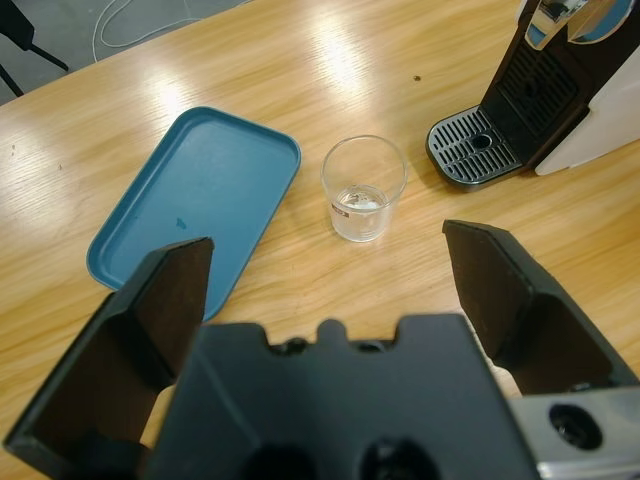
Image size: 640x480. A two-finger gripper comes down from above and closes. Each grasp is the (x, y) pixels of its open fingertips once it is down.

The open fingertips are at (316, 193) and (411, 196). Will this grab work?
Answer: Yes

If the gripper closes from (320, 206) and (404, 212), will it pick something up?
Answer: Yes

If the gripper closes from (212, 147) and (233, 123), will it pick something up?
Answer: No

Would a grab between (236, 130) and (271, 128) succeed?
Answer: No

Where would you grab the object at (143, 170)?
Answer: [[139, 158], [171, 169]]

